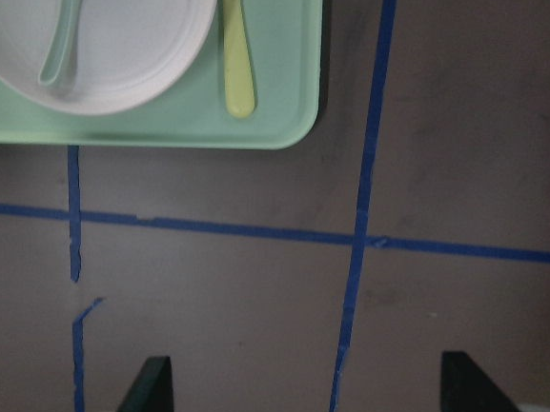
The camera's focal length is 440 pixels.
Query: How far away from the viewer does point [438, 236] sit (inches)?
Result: 14.5 in
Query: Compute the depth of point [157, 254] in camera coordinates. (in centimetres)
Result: 38.4 cm
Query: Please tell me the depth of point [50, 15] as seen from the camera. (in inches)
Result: 13.2 in
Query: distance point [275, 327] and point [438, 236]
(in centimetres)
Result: 16.2 cm
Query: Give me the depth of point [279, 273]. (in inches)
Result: 15.1 in
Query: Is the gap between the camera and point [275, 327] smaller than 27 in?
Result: Yes
